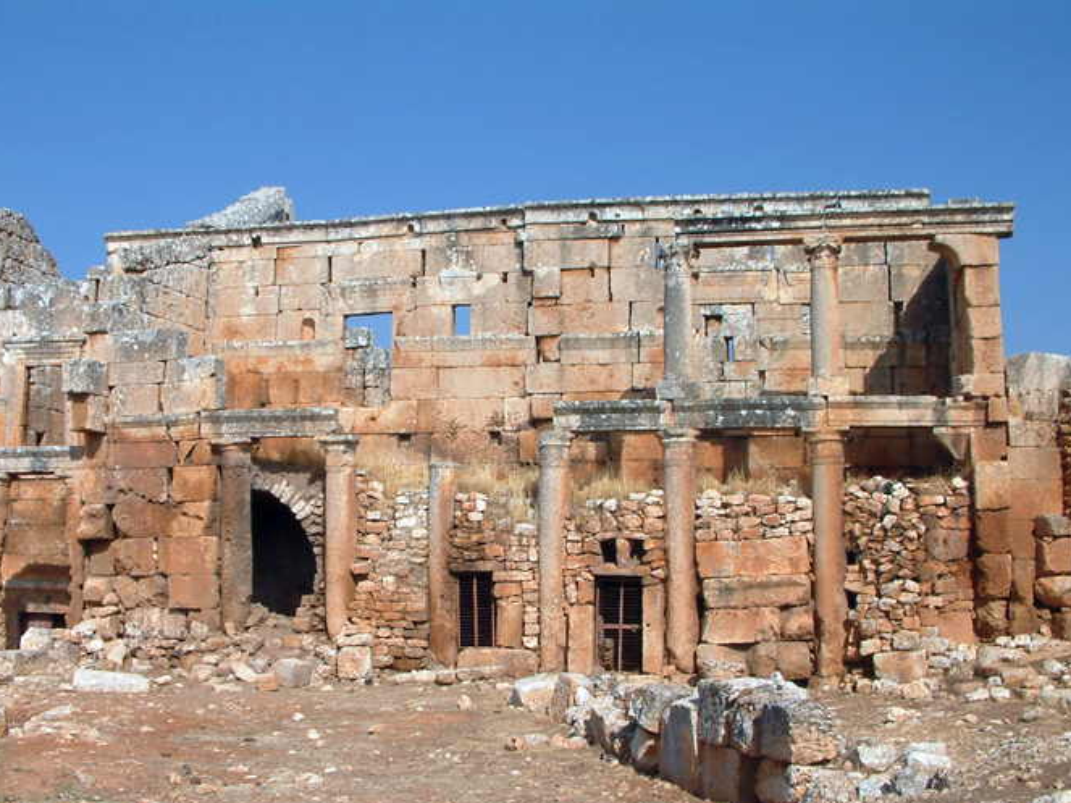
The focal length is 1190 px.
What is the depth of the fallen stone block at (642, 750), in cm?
995.3
